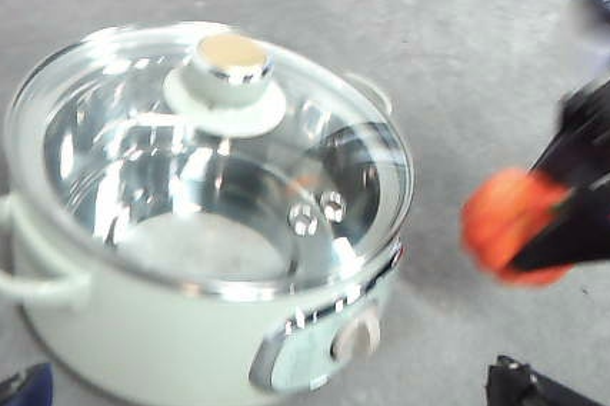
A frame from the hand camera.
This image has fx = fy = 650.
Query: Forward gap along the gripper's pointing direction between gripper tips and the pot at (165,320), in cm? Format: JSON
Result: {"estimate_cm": 17.4}
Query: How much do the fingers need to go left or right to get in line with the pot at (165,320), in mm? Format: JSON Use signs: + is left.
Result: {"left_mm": 54}
